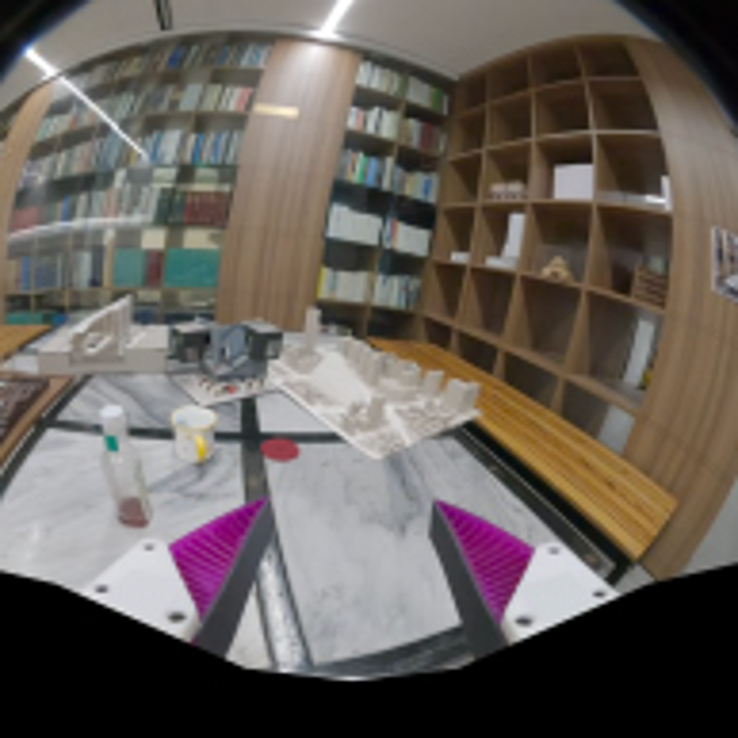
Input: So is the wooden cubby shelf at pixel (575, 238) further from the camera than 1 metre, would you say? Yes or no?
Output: Yes.
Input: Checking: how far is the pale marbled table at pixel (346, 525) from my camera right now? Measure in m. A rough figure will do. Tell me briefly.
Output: 0.5 metres.
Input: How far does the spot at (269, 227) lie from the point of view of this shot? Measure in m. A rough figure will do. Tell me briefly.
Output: Approximately 2.3 metres.
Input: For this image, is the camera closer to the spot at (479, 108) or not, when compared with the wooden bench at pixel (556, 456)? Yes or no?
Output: No.
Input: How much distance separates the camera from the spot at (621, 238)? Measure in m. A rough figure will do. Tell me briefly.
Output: Roughly 1.5 metres from the viewpoint.
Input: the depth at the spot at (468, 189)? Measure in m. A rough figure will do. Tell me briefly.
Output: Estimated at 2.7 metres.
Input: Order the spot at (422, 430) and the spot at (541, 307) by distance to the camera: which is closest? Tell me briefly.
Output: Should be the spot at (422, 430).
